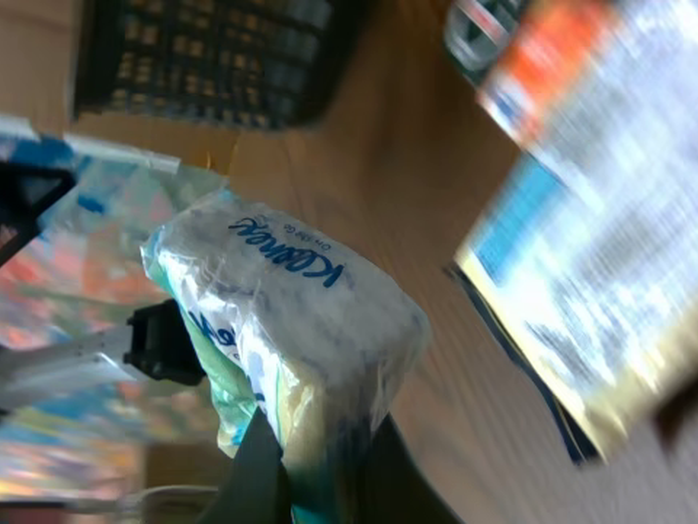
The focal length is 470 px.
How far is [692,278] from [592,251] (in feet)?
0.12

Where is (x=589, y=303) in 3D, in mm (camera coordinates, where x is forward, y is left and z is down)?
(201, -97, 17)

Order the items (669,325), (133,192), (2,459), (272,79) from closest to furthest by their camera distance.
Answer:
(669,325), (272,79), (133,192), (2,459)

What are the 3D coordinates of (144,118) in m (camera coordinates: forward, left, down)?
(0.914, 0.412, -0.289)

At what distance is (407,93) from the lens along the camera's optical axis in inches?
16.37

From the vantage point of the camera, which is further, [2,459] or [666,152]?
[2,459]

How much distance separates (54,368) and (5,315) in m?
0.77

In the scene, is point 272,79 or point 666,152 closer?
point 666,152

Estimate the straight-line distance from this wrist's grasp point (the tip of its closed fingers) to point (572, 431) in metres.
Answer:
0.15

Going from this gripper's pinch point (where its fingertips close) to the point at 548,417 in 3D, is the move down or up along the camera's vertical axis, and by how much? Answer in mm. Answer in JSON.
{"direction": "down", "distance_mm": 45}

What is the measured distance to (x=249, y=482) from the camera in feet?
0.20

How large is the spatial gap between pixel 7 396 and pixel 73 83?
37.2 centimetres

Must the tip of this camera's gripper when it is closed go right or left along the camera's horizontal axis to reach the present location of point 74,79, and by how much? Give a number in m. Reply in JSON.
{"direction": "left", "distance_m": 0.260}

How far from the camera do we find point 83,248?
104.6cm

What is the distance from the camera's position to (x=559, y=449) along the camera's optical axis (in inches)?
9.60

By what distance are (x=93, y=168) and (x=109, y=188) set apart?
0.05 meters

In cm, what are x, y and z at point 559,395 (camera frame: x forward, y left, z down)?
(21.0, -8.9, 5.7)

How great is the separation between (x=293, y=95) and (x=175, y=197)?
600 mm

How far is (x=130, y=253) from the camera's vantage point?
1087 mm

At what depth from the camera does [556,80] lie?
0.796 ft

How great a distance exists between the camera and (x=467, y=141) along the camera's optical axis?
339 millimetres

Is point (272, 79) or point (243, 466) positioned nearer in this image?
point (243, 466)

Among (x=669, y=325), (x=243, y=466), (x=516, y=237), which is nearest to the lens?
(x=243, y=466)

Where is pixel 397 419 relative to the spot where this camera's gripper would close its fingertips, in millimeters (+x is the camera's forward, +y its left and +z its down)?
(266, -45, 85)

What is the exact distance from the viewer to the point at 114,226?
103.6 cm

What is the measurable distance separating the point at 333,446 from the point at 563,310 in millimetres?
167

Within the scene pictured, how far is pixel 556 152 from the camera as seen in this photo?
233 millimetres
